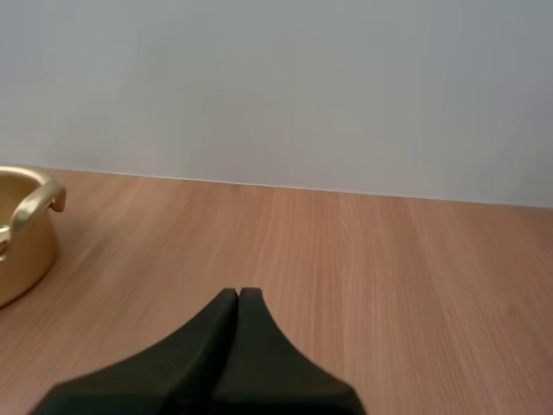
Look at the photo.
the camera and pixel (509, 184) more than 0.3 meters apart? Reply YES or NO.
YES
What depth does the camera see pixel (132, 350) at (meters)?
It's roughly 0.240 meters from the lens.
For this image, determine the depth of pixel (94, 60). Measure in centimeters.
The depth is 36.6 centimeters.
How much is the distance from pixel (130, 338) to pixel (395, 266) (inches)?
Straight line: 9.3 inches.
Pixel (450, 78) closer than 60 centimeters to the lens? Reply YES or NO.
YES
